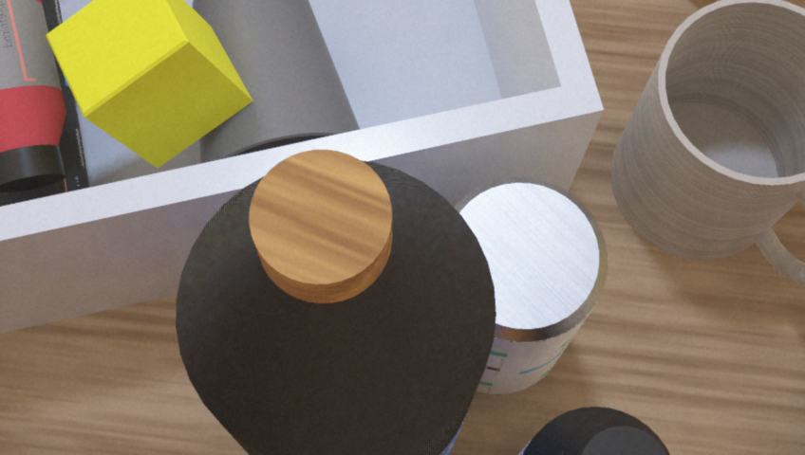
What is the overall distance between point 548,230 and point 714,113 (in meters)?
0.187

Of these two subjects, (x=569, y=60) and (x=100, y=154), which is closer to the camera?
(x=569, y=60)

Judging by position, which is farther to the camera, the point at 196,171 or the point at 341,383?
the point at 196,171

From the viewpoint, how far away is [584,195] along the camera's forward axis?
0.575 metres

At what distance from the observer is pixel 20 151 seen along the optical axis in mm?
483

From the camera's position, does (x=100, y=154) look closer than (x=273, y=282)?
No

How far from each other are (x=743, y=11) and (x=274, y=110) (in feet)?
0.680

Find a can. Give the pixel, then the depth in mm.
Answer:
(534, 274), 435 mm

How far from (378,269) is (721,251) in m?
0.343

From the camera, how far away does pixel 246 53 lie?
515mm

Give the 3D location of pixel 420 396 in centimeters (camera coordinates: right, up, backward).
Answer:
(0.4, -4.3, -29.3)

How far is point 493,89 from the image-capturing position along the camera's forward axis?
1.934 feet

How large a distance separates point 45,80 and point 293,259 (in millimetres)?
291

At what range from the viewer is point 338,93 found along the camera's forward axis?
52.5 centimetres

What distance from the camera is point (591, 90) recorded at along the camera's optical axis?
0.462 m

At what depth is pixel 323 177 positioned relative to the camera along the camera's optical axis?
0.803 ft

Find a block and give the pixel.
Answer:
(148, 74)

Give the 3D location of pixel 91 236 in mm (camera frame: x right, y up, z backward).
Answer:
(-123, -4, -457)

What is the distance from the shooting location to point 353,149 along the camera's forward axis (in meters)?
0.452
